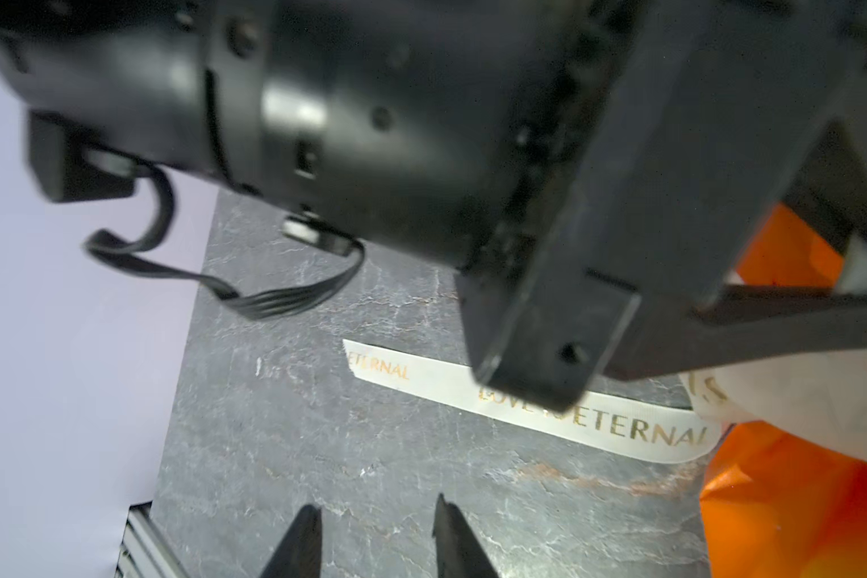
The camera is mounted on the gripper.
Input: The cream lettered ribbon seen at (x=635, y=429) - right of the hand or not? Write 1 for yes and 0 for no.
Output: 1
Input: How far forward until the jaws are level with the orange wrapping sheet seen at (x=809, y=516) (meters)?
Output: 0.006 m
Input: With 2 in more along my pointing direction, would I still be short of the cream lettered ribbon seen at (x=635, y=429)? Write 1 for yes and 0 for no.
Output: 1
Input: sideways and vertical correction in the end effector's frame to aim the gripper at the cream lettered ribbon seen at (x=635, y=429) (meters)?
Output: right by 0.127 m; down by 0.046 m
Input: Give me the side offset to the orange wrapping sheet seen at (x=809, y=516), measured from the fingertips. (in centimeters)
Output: right by 12.0 cm
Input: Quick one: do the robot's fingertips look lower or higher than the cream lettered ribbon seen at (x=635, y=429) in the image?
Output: lower
